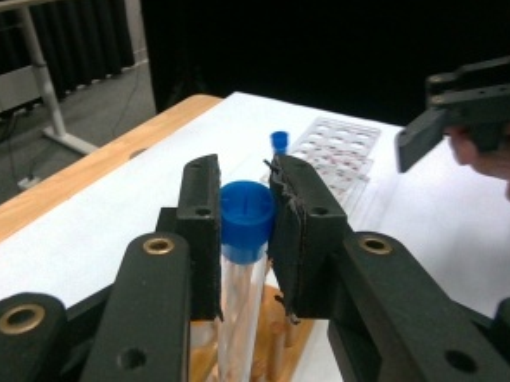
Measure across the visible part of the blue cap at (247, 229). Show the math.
Real span ≈ 2.0 cm
Endpoints: (247, 182), (247, 263)
Span in pixels = 263 − 182 = 81 px
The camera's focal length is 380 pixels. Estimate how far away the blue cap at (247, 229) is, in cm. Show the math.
Distance = focal length × real span / span in pixels = 380 × 2.0 / 81 = 9.4 cm
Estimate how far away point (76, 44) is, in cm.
235.6
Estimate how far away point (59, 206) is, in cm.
47.2
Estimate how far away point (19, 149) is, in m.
1.900
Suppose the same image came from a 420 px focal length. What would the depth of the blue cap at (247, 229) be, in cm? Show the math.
Distance = focal length × real span / span in pixels = 420 × 2.0 / 81 = 10.4 cm
